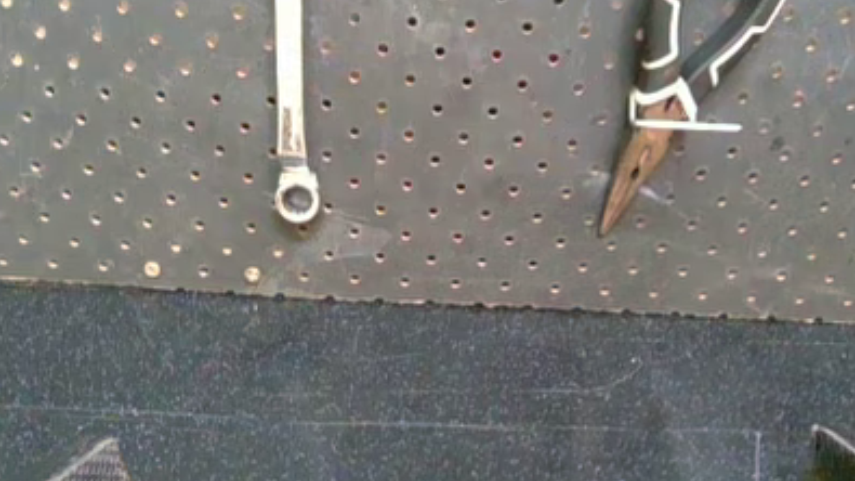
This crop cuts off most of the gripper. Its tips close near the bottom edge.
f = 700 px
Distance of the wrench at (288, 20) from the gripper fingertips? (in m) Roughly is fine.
around 0.26 m

